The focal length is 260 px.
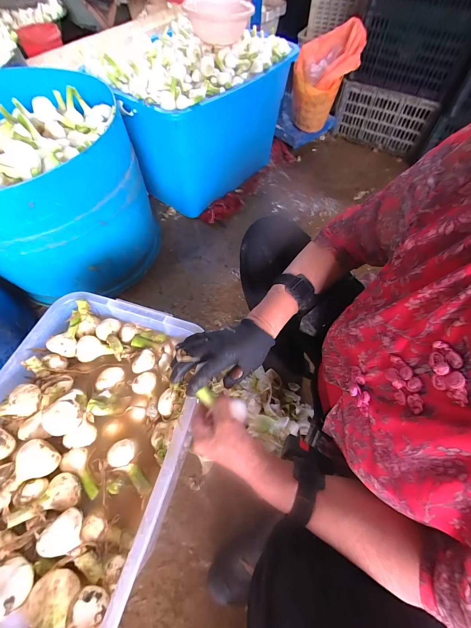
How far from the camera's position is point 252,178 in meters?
1.299

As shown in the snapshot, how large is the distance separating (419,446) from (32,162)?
851 mm

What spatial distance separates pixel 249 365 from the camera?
37.4cm

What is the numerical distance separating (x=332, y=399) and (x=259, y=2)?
194.4 centimetres

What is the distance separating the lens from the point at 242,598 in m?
0.525

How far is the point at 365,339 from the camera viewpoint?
0.945 feet

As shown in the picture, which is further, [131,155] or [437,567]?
[131,155]

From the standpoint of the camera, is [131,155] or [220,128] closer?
[131,155]

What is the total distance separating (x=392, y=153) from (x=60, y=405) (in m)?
1.692

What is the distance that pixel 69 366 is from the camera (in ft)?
1.791

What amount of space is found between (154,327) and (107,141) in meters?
0.486

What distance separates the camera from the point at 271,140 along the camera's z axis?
1297 millimetres

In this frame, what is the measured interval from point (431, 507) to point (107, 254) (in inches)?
34.35

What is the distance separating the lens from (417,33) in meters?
1.003

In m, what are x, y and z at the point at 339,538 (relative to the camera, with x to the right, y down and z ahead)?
(0.107, 0.232, 0.275)

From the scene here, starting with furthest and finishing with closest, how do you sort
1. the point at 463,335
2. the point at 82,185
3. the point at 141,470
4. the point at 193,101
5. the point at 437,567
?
the point at 193,101
the point at 82,185
the point at 141,470
the point at 437,567
the point at 463,335

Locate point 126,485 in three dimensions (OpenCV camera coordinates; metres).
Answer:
(-0.183, 0.286, 0.439)

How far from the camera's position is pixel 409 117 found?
3.932 ft

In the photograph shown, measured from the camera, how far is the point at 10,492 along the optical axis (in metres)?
0.405

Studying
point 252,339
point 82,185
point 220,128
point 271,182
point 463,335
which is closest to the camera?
point 463,335

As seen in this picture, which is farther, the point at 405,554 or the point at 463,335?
the point at 405,554

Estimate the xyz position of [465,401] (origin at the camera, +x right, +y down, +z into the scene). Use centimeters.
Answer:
(16.6, 6.3, 19.2)

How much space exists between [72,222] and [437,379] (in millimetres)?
775
